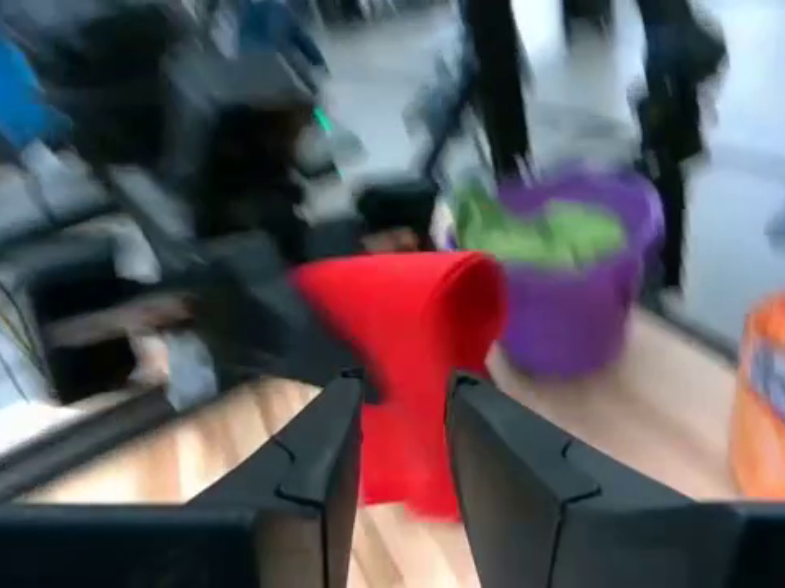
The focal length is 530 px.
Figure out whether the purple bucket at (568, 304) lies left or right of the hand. right
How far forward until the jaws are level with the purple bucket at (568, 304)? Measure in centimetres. Something like 25.3 centimetres.
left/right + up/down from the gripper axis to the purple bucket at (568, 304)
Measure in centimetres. It's 13.8 centimetres right and 7.6 centimetres down.
